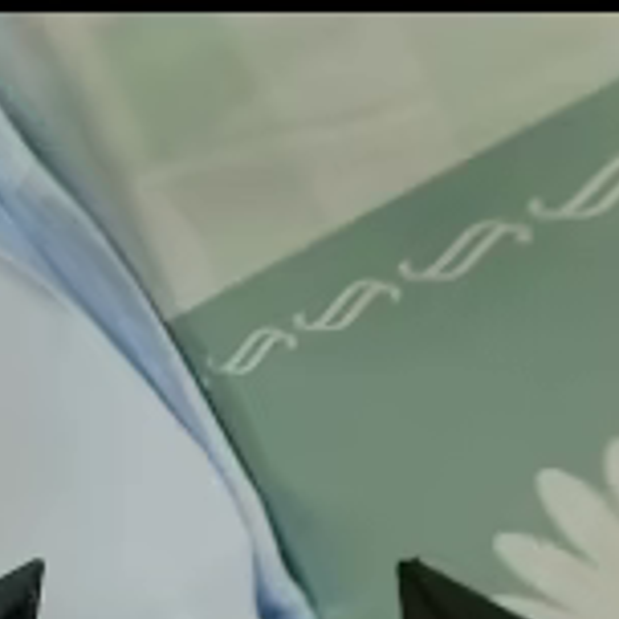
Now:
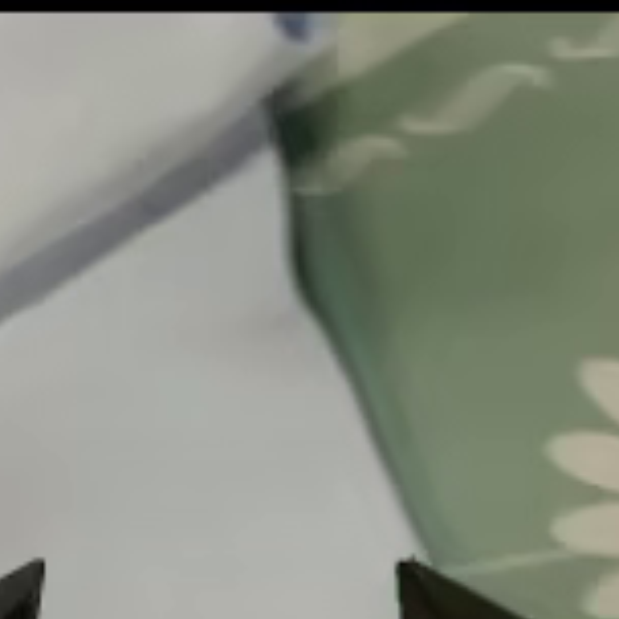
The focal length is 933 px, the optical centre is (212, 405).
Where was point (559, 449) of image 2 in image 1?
hidden
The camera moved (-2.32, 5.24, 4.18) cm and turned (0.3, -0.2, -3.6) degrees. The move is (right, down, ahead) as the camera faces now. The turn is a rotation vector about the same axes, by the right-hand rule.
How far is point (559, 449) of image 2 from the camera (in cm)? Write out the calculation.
Same point in image 1: hidden, so can't triangulate
Estimated depth ≈ 22.9 cm
